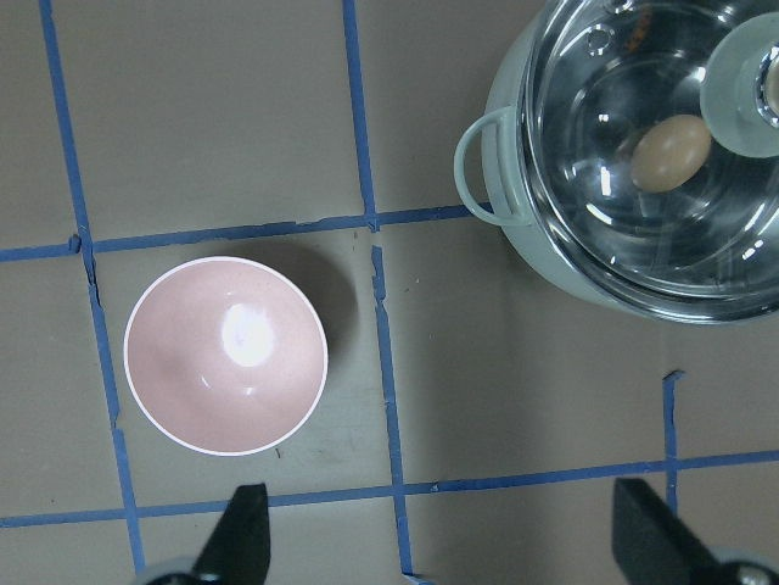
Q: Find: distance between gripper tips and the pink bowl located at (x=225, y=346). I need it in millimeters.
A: 345 mm from the fingertips.
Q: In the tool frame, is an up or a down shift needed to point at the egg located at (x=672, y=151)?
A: For pointing at the egg located at (x=672, y=151), the required vertical shift in the gripper's frame is up.
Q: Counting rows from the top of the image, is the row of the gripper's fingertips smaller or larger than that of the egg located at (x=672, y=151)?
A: The row number is larger for the gripper's fingertips.
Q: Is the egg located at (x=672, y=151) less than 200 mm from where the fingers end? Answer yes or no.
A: No.
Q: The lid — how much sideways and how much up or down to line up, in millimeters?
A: 175 mm to the right and 105 mm up in the tool frame.
